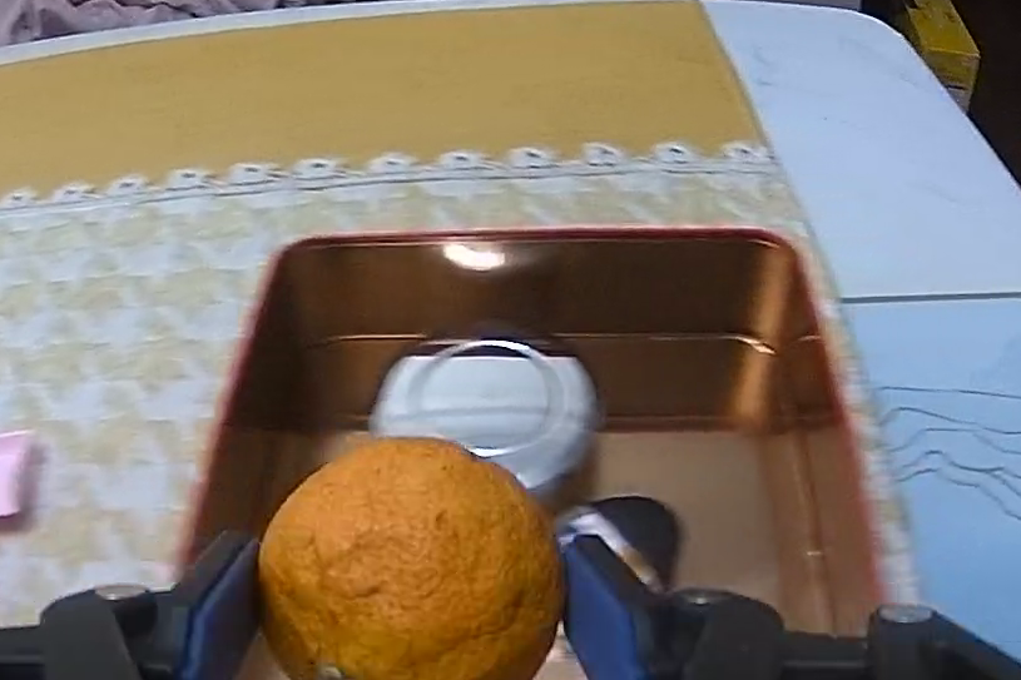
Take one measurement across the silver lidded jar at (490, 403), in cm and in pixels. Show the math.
True size ≈ 7.4 cm
Edges: (395, 362), (595, 449)
Apparent size = √((595 − 395)² + (449 − 362)²) = 218 px
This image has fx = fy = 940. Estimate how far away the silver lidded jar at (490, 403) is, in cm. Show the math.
Distance from the camera = focal length × true size ÷ apparent size = 940 × 7.4 ÷ 218 = 31.9 cm
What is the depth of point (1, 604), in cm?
30.6
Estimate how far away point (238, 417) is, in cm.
28.3
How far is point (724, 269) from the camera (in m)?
0.315
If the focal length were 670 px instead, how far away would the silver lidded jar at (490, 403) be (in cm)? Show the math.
Distance from the camera = focal length × true size ÷ apparent size = 670 × 7.4 ÷ 218 = 22.7 cm
